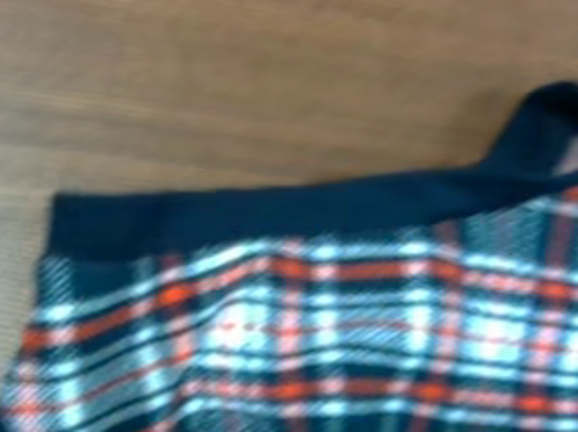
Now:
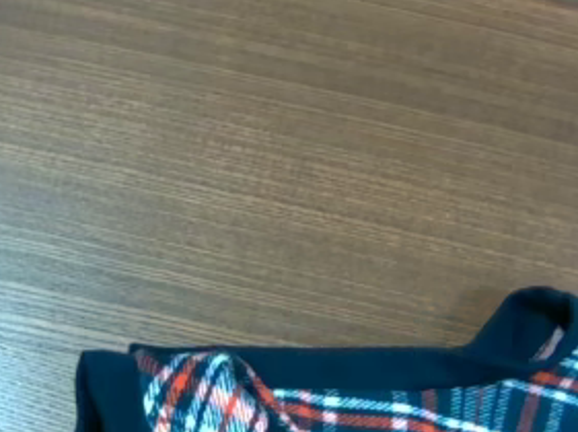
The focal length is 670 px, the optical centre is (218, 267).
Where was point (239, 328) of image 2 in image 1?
[194, 163]
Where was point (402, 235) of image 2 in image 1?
[388, 30]
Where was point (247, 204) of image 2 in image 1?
[187, 0]
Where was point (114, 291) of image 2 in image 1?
[19, 129]
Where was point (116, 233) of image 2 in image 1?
[12, 50]
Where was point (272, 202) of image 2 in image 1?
out of view
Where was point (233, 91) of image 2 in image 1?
out of view
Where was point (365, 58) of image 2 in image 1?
out of view
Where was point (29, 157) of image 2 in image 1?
out of view
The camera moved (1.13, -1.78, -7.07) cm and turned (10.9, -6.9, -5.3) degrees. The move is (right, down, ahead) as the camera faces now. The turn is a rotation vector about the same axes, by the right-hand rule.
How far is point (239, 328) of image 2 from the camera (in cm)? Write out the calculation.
Same point in image 1: (194, 163)
Lens distortion: small
Without the rotation = (194, 163) rotated by (-10.9, 6.9, 5.3) degrees = (279, 293)
Parallax in x = 279 - 239 = 40 px
Pixels from centre = 279 - 218 = 61 px
Depth = (focal length * move right - pixels from centre * move ahead) / parallax = (670 * 1.13 - 61 * (-7.07)) / 40 = (757.1 - (-431.27)) / 40 = 1188.37 / 40 = 29.7 cm
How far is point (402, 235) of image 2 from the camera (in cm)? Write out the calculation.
Same point in image 1: (388, 30)
Lens distortion: small
Without the rotation = (388, 30) rotated by (-10.9, 6.9, 5.3) degrees = (483, 179)
Parallax in x = 483 - 402 = 81 px
Pixels from centre = 483 - 218 = 265 px
Depth = (focal length * move right - pixels from centre * move ahead) / parallax = (670 * 1.13 - 265 * (-7.07)) / 81 = (757.1 - (-1873.55)) / 81 = 2630.65 / 81 = 32.5 cm
